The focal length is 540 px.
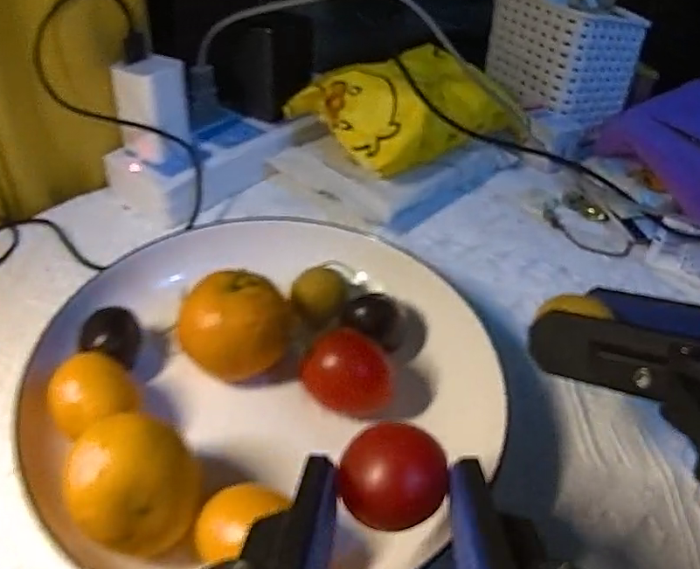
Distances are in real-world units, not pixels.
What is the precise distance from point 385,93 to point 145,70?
135mm

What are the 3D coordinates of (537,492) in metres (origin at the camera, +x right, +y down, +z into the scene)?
(0.069, 0.076, 0.179)

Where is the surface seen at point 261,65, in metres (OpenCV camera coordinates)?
(-0.055, -0.136, 0.309)

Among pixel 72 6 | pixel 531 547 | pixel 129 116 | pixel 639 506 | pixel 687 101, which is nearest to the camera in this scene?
pixel 531 547

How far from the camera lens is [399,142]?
28.7cm

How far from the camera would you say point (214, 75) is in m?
0.328

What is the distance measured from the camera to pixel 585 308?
14.7cm

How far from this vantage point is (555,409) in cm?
20.8

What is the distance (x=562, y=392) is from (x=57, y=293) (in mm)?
249

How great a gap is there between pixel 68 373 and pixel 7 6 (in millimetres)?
207

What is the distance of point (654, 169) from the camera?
31.6 cm

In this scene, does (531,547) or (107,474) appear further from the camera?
(107,474)

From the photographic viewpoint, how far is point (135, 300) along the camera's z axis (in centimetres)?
21.9

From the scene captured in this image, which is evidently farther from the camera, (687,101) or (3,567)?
(687,101)

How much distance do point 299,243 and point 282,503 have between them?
132 millimetres

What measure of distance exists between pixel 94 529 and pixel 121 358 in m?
0.077

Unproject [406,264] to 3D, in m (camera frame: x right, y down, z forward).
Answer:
(0.024, -0.009, 0.231)

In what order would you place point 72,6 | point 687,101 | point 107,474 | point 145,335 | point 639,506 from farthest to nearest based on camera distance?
point 687,101
point 72,6
point 145,335
point 639,506
point 107,474

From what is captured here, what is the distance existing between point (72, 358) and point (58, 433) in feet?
0.088

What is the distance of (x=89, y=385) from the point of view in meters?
0.165

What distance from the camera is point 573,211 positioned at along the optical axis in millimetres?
322

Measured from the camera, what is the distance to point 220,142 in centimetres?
31.6

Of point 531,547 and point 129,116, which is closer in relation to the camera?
point 531,547
